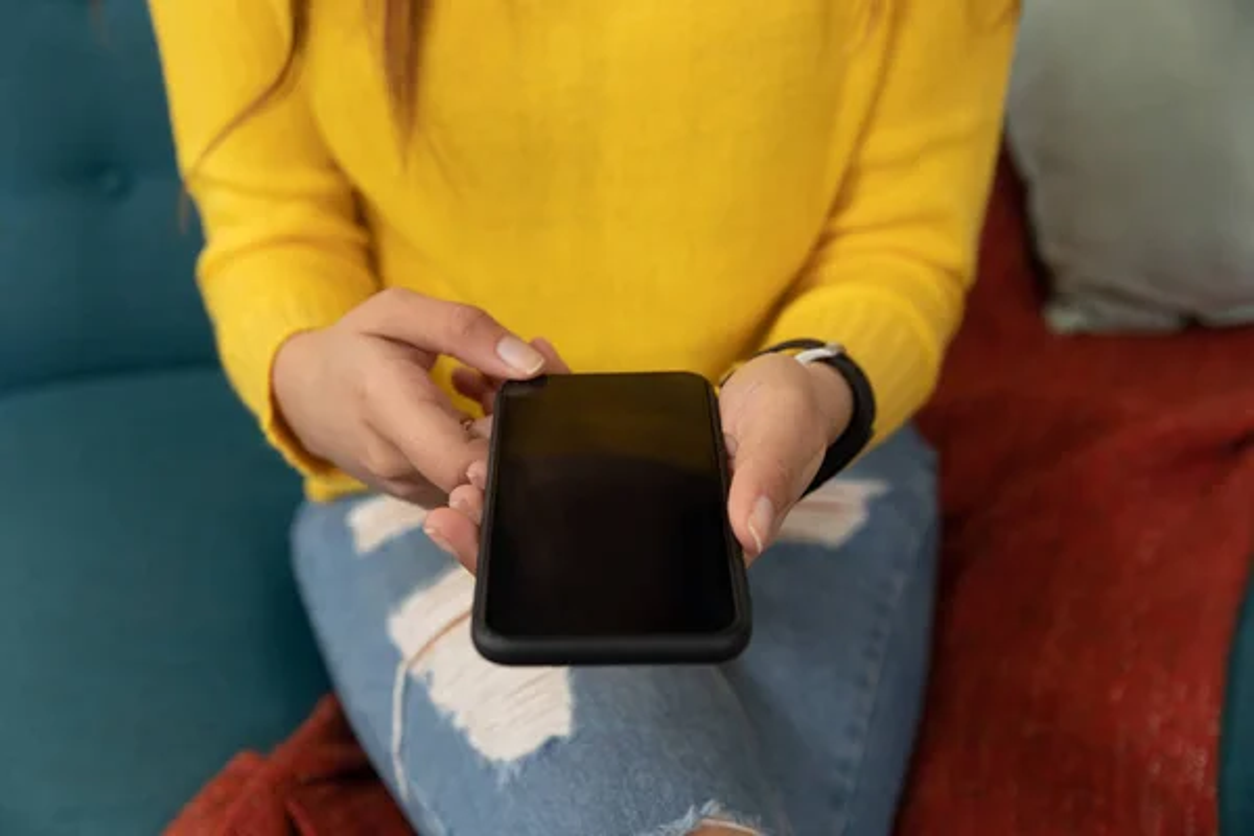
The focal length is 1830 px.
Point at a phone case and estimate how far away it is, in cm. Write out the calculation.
Position in the image: (623, 644)
Edges: (471, 617), (747, 586)
Size in the image = √((747 − 471)² + (617 − 586)²) = 278 px
True size ≈ 8.0 cm
Depth = focal length × true size ÷ size in the image = 1830 × 8.0 ÷ 278 = 52.7 cm
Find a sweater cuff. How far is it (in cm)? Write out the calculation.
Position in the image: (258, 362)
Edges: (272, 295), (312, 496)
Size in the image = √((312 − 272)² + (496 − 295)²) = 205 px
True size ≈ 8.0 cm
Depth = focal length × true size ÷ size in the image = 1830 × 8.0 ÷ 205 = 71.4 cm
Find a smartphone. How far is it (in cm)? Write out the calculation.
Position in the image: (609, 525)
Edges: (602, 375), (615, 663)
Size in the image = √((615 − 602)² + (663 − 375)²) = 288 px
True size ≈ 9.0 cm
Depth = focal length × true size ÷ size in the image = 1830 × 9.0 ÷ 288 = 57.2 cm
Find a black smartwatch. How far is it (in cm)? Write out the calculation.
Position in the image: (860, 402)
Edges: (822, 341), (851, 460)
Size in the image = √((851 − 822)² + (460 − 341)²) = 122 px
True size ≈ 4.6 cm
Depth = focal length × true size ÷ size in the image = 1830 × 4.6 ÷ 122 = 69.0 cm
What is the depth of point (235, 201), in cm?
73.6
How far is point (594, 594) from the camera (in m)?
0.542
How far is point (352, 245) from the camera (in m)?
0.764
